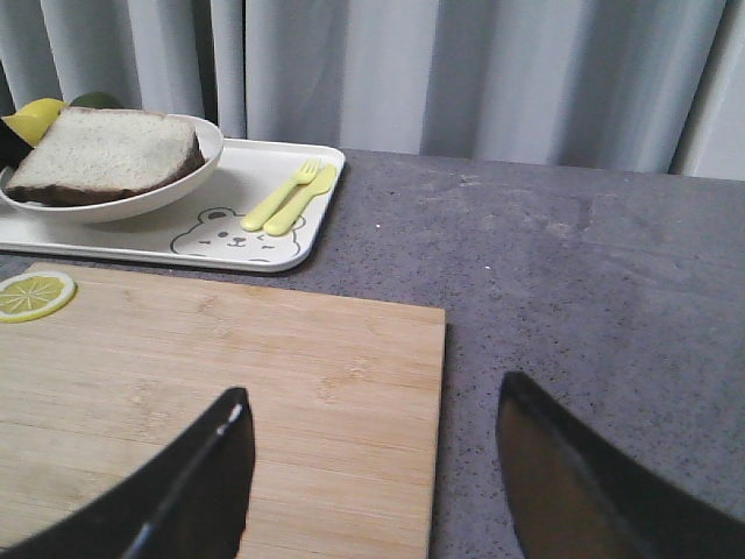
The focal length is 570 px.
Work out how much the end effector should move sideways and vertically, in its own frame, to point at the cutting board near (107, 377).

16.5 cm left; 11.7 cm down

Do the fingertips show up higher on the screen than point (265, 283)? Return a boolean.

False

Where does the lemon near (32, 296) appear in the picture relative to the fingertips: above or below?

Above

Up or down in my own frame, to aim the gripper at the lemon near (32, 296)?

Down

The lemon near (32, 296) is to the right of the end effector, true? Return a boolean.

False

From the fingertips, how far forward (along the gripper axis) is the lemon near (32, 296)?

27.9 cm

